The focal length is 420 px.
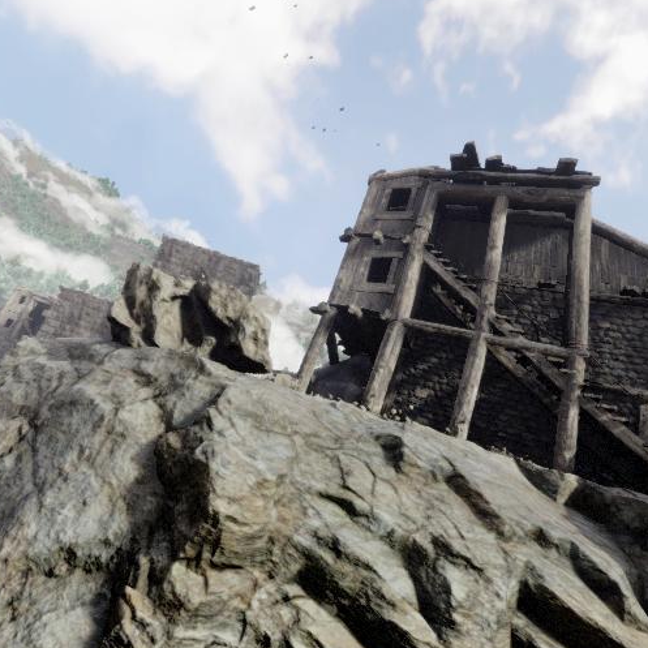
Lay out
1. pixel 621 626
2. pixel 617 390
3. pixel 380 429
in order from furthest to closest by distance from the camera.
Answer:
pixel 617 390 > pixel 380 429 > pixel 621 626

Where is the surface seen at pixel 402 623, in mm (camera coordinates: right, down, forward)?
(907, 3468, 5012)

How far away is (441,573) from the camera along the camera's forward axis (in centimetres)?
542

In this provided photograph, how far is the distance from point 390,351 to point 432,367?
2516 mm

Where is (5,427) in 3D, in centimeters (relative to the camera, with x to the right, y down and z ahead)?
(-596, 191, 785)

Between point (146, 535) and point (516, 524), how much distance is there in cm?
517

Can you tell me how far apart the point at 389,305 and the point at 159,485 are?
28.3ft

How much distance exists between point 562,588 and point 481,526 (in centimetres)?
113

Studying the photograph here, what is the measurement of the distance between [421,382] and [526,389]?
3064 mm

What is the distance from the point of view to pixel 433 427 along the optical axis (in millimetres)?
13065

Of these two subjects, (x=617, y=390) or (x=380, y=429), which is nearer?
(x=380, y=429)

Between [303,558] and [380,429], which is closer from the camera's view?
[303,558]

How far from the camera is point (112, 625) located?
15.7 feet

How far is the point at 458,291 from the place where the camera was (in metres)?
12.2

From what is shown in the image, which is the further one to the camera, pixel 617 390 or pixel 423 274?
pixel 423 274

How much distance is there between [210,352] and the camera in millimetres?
9298

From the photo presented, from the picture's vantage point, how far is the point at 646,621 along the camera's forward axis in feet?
18.0

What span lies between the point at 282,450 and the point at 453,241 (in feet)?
38.2

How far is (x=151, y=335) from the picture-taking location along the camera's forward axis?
29.8 feet

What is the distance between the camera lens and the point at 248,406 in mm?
6703

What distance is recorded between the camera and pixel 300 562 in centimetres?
546

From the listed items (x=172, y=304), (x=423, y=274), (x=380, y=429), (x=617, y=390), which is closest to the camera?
(x=380, y=429)

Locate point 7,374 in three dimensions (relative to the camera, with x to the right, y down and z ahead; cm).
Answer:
(-758, 120, 996)
